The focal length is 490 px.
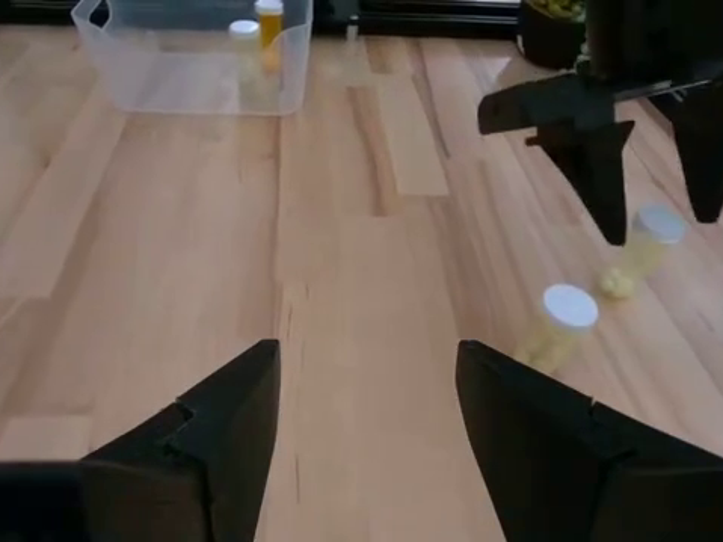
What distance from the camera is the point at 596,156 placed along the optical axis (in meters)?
0.263

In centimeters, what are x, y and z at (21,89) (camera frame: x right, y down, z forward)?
(-32.4, -17.3, 44.4)

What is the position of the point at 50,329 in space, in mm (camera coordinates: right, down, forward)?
(-180, 34, 270)

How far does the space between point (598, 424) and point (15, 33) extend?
684mm

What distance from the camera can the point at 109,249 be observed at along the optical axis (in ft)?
1.040

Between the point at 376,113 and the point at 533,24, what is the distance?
22.4 centimetres

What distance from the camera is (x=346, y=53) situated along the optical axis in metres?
0.552

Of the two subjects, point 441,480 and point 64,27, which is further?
point 64,27

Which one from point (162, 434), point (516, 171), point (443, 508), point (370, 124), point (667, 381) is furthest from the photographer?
point (370, 124)

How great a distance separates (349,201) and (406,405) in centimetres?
17.1

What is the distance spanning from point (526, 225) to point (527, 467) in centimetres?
32.0

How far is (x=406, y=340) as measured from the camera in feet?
0.963

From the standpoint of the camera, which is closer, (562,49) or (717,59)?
(717,59)

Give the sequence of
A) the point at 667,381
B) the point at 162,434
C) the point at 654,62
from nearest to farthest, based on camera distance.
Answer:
the point at 162,434
the point at 654,62
the point at 667,381

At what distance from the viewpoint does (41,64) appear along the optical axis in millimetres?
481

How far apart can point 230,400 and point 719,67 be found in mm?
291

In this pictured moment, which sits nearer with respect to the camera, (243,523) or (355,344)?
(243,523)

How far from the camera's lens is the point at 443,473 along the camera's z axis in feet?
0.794

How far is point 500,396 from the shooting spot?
8.7 cm

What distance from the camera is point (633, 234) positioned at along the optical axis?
305 mm

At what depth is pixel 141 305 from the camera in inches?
11.38

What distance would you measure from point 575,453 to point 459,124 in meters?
0.438

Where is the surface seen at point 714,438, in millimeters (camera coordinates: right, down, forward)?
(189, 90, 272)
